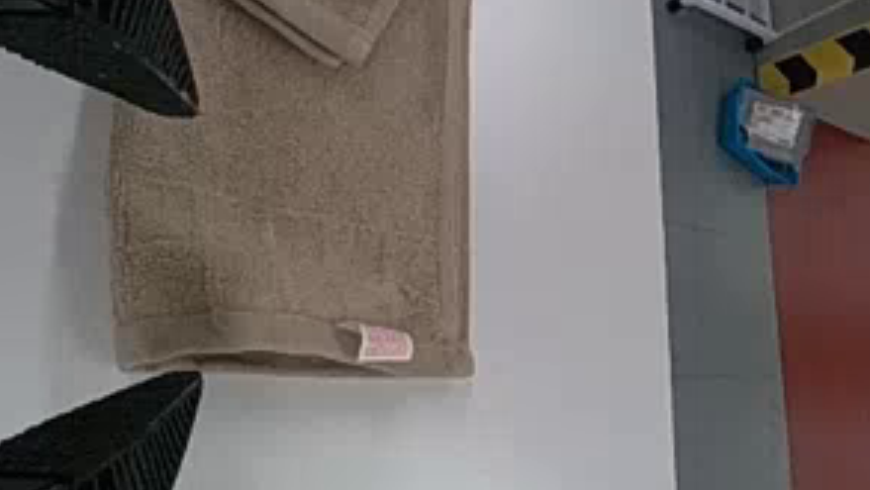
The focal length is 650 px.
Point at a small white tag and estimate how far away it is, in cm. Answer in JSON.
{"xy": [384, 343], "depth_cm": 26.8}
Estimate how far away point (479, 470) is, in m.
0.32
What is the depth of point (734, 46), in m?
2.05
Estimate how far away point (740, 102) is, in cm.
187.5
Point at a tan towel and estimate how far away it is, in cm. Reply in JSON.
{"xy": [292, 197], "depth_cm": 28.7}
